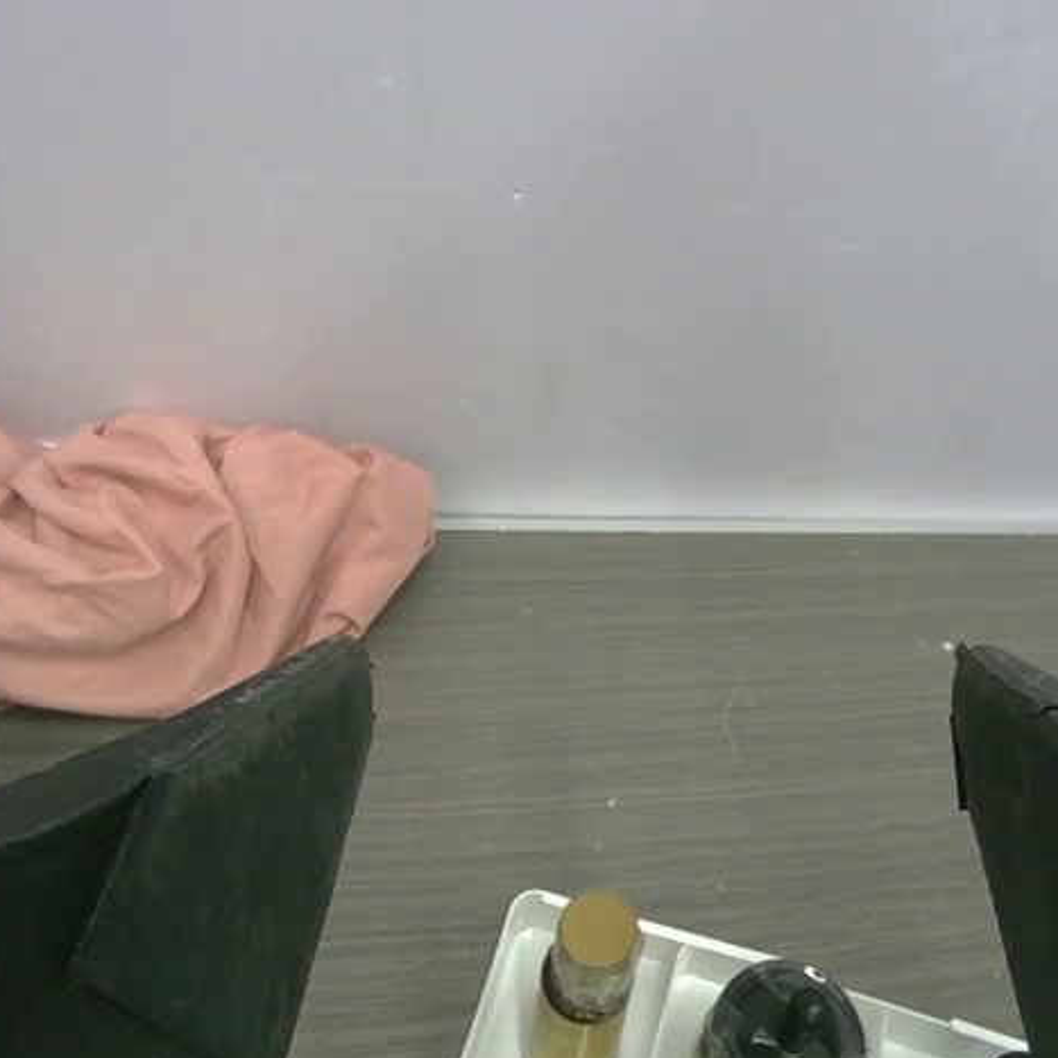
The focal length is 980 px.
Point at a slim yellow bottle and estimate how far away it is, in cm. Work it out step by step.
Pixel: (574, 1041)
Opposite edges: (539, 981), (625, 1000)
Size in the image = √((625 − 539)² + (1000 − 981)²) = 88 px
True size ≈ 3.4 cm
Depth = focal length × true size ÷ size in the image = 980 × 3.4 ÷ 88 = 37.9 cm
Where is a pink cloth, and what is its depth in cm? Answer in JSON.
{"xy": [134, 560], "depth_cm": 50.4}
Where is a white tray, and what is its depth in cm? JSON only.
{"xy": [667, 1002], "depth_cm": 47.1}
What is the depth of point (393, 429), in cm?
63.9
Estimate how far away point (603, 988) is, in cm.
35.7
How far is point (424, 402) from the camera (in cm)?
62.6
